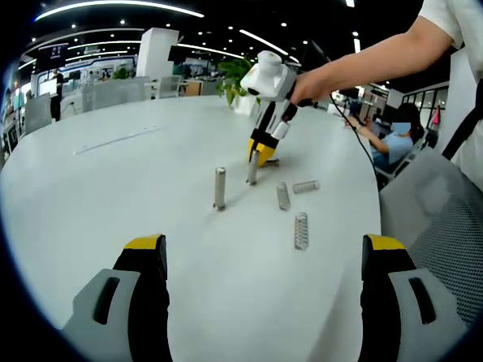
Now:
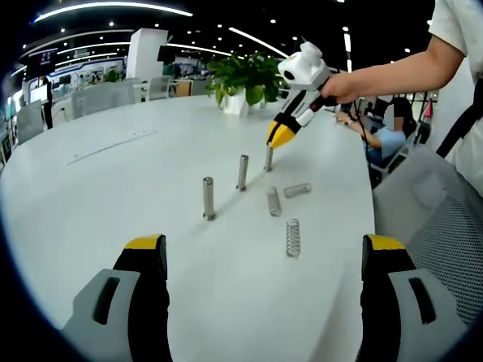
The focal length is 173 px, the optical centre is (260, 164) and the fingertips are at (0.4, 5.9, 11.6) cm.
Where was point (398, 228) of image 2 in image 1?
[403, 229]
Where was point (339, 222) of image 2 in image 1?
[346, 219]
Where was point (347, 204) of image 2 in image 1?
[353, 202]
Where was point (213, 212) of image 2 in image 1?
[223, 203]
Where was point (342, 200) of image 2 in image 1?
[349, 198]
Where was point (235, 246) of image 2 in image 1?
[244, 237]
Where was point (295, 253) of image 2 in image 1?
[303, 246]
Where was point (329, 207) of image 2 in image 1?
[337, 204]
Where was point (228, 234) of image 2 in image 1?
[237, 226]
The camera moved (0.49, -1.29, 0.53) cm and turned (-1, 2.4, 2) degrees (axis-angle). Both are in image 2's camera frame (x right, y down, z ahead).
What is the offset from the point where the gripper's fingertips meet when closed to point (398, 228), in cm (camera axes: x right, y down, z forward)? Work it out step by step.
Match in image 1: (403, 229)
Lens distortion: too large to triangulate
Estimated depth ≈ 20.4 cm
Right of the camera ≈ 23.2 cm
Down from the camera ≈ 10.8 cm
Offset = (right, down, depth) - fingertips = (23.2, 10.8, 20.4) - (0.4, 5.9, 11.6) = (22.8, 4.9, 8.8) cm
If I closed now, would that point be between the fingertips? no
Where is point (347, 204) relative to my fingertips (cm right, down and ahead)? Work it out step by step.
Match in image 1: (353, 202)
Lens distortion: too large to triangulate
Estimated depth ≈ 28.1 cm
Right of the camera ≈ 15.8 cm
Down from the camera ≈ 7.3 cm
Offset = (right, down, depth) - fingertips = (15.8, 7.3, 28.1) - (0.4, 5.9, 11.6) = (15.4, 1.4, 16.5) cm
If I closed now, would that point be between the fingertips? no
